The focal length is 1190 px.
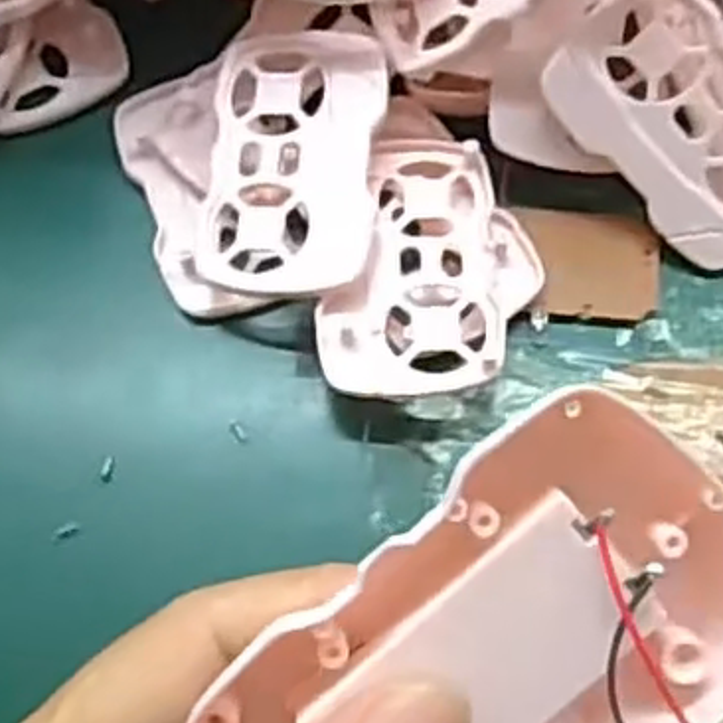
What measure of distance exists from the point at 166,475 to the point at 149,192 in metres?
0.096

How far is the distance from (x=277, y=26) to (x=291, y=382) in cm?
12.3

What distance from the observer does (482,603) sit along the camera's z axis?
172mm

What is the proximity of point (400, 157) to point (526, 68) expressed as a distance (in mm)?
48

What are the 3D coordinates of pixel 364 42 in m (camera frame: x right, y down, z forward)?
(0.001, -0.100, 0.379)

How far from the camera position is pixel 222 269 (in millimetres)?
364

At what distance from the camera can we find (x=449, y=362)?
1.154 feet

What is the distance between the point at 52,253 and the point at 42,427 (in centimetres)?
6.0

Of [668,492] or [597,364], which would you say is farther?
[597,364]

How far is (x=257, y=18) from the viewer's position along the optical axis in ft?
1.310

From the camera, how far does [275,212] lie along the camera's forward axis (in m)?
0.367

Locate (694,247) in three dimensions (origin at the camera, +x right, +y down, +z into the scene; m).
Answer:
(0.106, -0.036, 0.374)

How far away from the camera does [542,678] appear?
0.175 metres

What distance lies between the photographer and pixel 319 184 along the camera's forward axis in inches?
14.38

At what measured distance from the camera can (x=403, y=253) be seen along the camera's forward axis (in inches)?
14.52

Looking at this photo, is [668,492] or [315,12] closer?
[668,492]

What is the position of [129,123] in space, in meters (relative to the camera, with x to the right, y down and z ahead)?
(-0.076, -0.078, 0.399)

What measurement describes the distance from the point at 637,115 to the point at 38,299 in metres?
0.196

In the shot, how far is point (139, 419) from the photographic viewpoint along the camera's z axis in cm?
36.1

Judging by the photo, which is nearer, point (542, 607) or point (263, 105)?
point (542, 607)

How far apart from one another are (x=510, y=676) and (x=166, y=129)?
0.270 m

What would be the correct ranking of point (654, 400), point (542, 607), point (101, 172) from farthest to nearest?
point (101, 172), point (654, 400), point (542, 607)

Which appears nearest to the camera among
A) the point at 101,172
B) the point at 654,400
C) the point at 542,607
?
the point at 542,607
